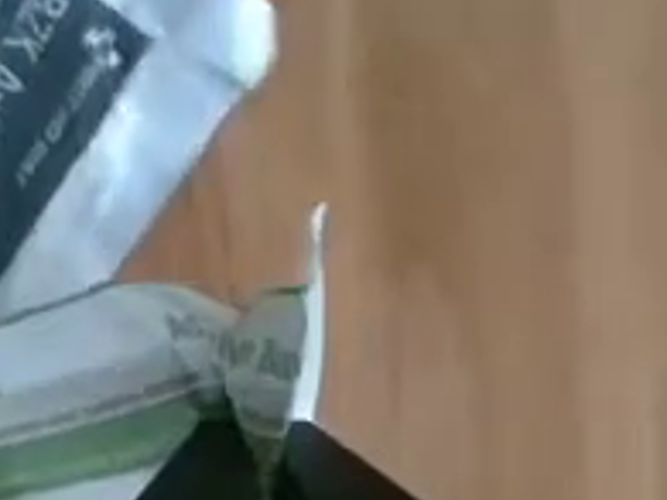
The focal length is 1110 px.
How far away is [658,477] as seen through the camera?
0.459ft

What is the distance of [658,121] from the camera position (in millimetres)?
123

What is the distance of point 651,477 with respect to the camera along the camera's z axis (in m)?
0.140

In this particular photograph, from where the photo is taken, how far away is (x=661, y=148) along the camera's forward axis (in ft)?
0.406

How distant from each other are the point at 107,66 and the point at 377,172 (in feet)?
0.103

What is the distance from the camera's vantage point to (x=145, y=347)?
128 millimetres

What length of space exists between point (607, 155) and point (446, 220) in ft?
0.059

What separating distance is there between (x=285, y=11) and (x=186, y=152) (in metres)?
0.018

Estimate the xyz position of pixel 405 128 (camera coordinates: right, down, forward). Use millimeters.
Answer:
(7, -13, 121)

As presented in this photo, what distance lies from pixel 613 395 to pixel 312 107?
50 mm

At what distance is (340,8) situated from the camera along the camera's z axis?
0.116 metres

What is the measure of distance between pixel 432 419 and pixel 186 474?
51 mm

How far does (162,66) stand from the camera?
0.380 feet

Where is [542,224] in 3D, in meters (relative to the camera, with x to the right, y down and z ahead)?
(0.022, -0.003, 0.126)

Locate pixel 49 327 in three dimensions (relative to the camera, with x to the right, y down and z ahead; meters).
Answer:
(-0.033, 0.009, 0.127)

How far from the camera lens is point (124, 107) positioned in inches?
4.61

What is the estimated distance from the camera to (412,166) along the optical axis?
12.3cm
